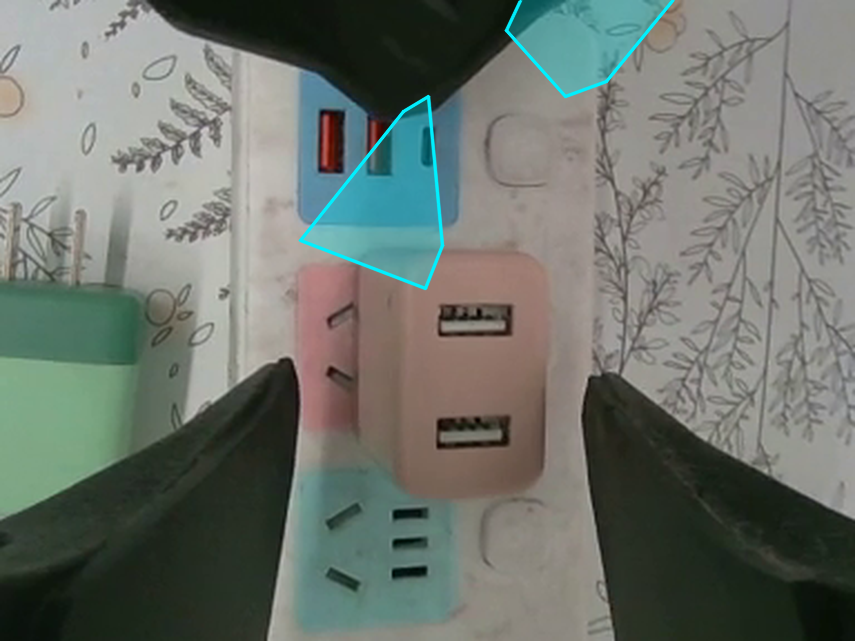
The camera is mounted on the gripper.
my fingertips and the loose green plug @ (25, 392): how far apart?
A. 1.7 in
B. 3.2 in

B.

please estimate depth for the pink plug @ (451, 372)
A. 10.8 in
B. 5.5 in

B.

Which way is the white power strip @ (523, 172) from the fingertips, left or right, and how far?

0.7 in right

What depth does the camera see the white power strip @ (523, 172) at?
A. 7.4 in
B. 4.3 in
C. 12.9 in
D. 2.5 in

A.

